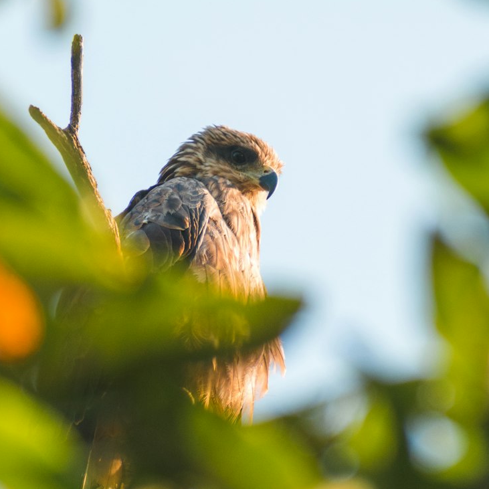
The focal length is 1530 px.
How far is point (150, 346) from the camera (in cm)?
80.9
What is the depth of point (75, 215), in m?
0.80
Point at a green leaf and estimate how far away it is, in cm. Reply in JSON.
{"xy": [161, 327], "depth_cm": 80.8}
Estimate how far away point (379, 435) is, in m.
0.82
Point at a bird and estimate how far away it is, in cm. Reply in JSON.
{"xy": [206, 253], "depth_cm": 188.4}
